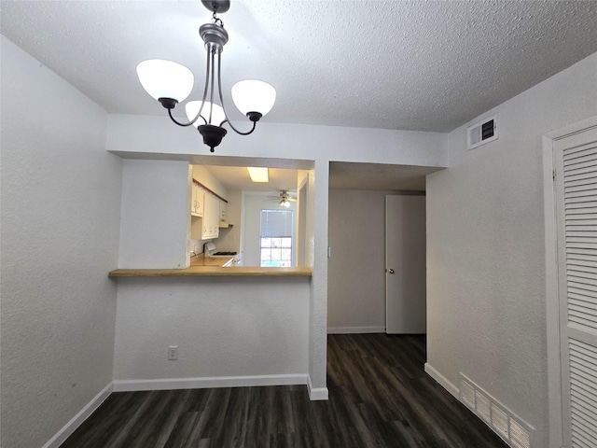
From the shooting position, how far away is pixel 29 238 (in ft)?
4.51

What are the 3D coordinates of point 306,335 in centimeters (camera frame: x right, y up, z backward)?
(8, -106, -234)

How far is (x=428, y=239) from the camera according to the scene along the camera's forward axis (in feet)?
8.49

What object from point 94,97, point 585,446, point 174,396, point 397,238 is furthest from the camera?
point 397,238

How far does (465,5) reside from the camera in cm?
101

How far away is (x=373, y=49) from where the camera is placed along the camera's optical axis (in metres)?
1.25

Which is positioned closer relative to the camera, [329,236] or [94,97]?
[94,97]

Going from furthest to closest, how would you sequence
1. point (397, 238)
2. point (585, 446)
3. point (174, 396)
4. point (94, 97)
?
point (397, 238)
point (174, 396)
point (94, 97)
point (585, 446)

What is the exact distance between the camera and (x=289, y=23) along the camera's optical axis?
1111 mm

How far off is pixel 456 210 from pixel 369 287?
1.88m

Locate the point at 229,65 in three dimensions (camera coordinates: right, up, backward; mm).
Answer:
(-397, 903, -1404)

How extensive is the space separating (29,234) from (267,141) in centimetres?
164

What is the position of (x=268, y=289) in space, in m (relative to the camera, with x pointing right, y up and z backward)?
(-0.28, -0.62, -2.30)

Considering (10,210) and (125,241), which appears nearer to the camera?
(10,210)

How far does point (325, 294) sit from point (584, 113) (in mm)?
1956

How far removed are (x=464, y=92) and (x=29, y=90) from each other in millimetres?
2594

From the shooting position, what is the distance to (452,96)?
1683mm

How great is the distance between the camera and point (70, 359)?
168 cm

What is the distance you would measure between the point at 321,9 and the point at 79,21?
110 cm

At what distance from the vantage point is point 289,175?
3.94m

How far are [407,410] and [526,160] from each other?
80.3 inches

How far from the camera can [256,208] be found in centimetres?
598

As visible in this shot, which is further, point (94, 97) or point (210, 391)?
point (210, 391)
